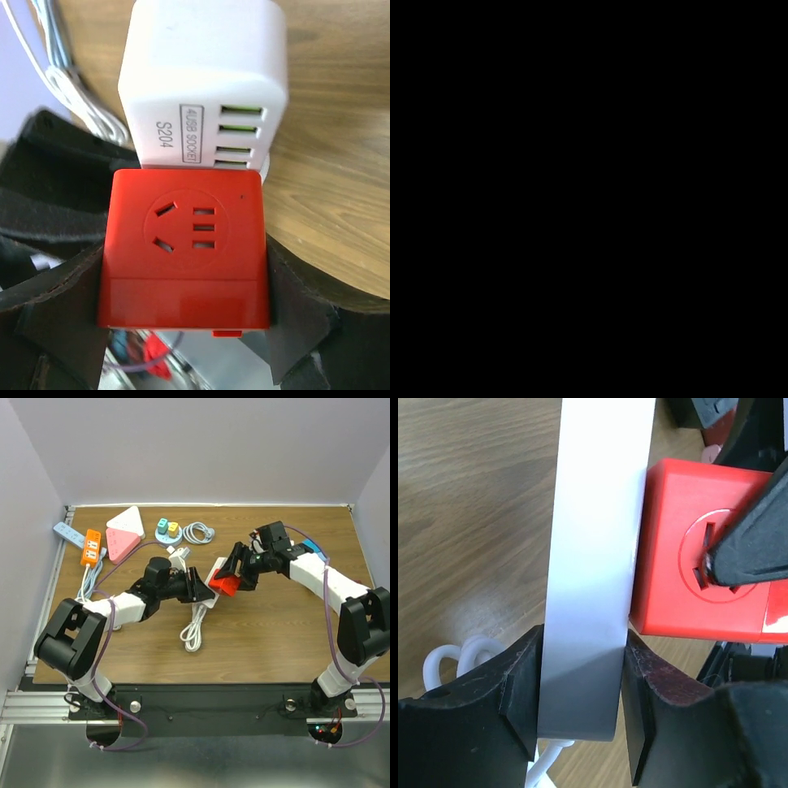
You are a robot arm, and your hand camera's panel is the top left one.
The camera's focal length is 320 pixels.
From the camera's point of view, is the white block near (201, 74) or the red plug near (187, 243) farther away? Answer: the red plug
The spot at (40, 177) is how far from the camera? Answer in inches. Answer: 8.2in
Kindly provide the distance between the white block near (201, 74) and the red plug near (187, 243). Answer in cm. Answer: 5.6cm
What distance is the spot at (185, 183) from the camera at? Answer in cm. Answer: 11.8cm
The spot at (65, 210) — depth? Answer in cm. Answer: 19.2cm
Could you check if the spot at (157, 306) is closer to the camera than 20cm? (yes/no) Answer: yes
